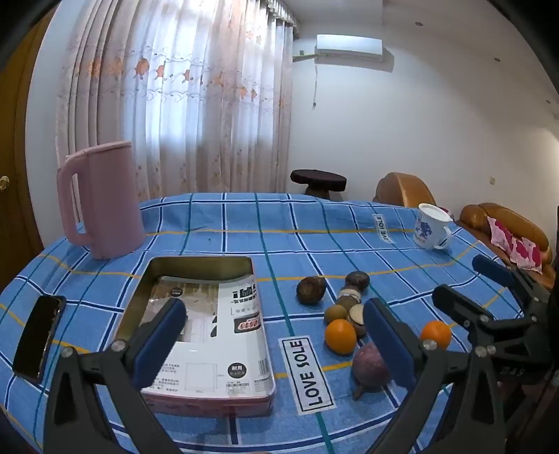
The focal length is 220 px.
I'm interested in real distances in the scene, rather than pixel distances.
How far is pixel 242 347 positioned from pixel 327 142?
2627mm

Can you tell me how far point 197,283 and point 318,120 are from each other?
2600mm

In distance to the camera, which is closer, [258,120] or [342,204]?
[342,204]

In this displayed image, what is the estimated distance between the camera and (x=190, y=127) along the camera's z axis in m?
1.142

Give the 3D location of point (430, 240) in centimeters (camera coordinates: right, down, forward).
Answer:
(40.1, 0.3, 44.0)

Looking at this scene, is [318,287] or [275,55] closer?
[318,287]

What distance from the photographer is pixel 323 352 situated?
211 mm

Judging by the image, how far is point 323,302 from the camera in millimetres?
285

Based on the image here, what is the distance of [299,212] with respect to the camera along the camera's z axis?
490 mm

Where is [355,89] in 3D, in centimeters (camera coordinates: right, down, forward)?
(97.8, -178.7, 196.1)

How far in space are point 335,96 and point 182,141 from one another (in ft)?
6.532

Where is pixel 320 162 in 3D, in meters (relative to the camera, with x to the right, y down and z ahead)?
(0.589, -0.958, 2.508)

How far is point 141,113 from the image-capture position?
2.527 feet

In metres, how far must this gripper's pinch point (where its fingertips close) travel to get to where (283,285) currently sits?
0.188

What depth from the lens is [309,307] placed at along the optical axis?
27.5 cm

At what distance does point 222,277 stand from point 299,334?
0.461ft

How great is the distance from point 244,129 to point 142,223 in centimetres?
153.8

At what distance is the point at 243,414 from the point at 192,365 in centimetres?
7.6

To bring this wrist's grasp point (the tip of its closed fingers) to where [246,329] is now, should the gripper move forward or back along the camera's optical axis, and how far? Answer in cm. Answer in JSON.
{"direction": "forward", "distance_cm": 10.3}

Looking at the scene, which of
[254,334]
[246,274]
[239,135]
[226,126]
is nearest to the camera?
[254,334]

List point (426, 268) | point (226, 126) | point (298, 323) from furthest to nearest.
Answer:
point (226, 126) → point (426, 268) → point (298, 323)

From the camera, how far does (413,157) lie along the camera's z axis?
2047 mm

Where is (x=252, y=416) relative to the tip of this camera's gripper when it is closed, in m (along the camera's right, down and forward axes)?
(-0.018, 0.122, 0.009)

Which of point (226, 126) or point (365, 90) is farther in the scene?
point (365, 90)

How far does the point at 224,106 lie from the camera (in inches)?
51.89

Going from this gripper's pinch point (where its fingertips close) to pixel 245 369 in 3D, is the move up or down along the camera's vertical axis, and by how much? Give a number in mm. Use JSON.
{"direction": "down", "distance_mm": 97}

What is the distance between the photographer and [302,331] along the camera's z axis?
23.7 centimetres
